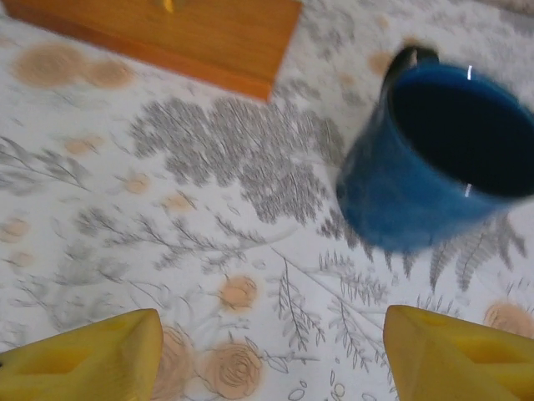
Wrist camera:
For the tool tip to get to the blue mug located at (442, 159), move it 108 millimetres right, 9 millimetres up and 123 millimetres forward.
